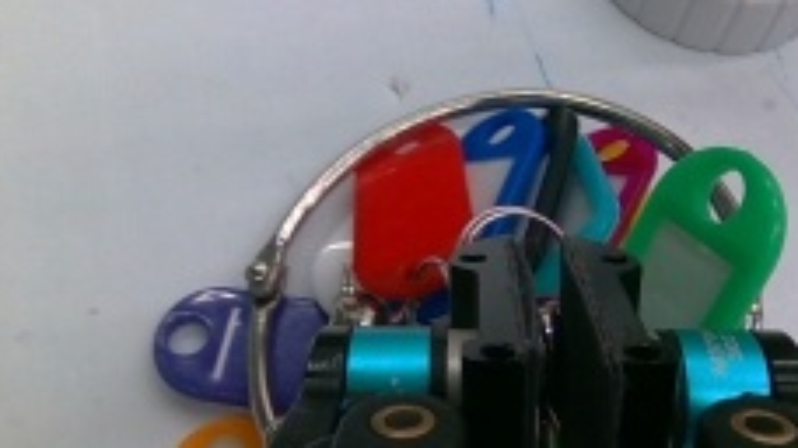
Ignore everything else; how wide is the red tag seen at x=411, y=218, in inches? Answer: 0.8 inches
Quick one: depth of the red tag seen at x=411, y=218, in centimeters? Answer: 13.2 centimeters
